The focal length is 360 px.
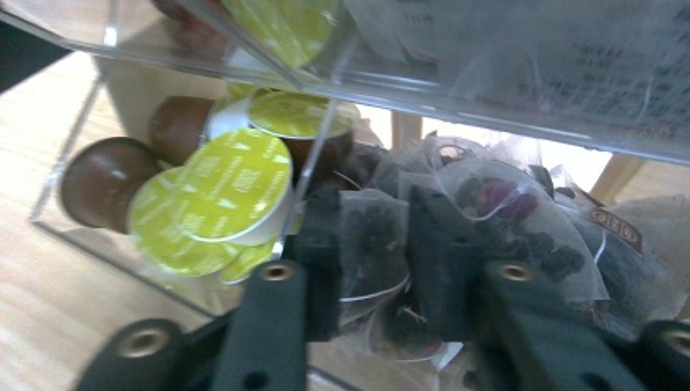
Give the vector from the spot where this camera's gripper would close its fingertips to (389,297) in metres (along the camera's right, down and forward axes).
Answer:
(0.007, 0.029, 0.010)

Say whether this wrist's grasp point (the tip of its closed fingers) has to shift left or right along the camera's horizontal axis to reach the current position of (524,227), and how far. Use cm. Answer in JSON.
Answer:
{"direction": "right", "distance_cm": 4.8}

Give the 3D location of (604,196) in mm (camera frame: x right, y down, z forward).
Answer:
(150, 1, 202)

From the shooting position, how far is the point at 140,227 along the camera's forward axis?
15.6 cm

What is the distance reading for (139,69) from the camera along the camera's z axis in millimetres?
185

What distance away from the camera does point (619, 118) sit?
7.7 centimetres

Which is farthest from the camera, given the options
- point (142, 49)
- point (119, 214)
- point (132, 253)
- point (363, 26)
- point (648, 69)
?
point (132, 253)

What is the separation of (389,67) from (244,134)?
2.95 inches

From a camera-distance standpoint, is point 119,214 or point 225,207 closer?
point 225,207

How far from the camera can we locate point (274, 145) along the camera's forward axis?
0.148 m

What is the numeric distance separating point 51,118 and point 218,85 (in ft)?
0.943

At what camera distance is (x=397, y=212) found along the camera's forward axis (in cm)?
11.3

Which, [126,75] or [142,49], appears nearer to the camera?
[142,49]

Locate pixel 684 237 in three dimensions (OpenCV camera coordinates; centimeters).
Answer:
(11.2, 1.4, 11.6)

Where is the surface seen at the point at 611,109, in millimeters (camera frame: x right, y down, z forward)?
(57, -18, 75)

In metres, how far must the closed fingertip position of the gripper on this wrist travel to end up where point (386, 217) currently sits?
0.005

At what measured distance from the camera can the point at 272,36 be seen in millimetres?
93

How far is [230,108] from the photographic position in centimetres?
18.5

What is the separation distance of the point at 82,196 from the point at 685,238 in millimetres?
245

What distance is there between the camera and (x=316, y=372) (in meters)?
0.181

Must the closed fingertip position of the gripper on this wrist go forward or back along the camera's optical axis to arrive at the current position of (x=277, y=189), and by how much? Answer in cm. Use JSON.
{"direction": "forward", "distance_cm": 2.5}

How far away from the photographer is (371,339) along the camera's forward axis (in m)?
0.127

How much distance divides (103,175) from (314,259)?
151mm

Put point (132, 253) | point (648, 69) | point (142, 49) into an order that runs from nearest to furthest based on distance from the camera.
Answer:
point (648, 69)
point (142, 49)
point (132, 253)

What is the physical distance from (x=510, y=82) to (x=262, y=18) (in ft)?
0.203

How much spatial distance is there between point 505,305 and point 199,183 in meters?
0.127

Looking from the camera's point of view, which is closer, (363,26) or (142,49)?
(363,26)
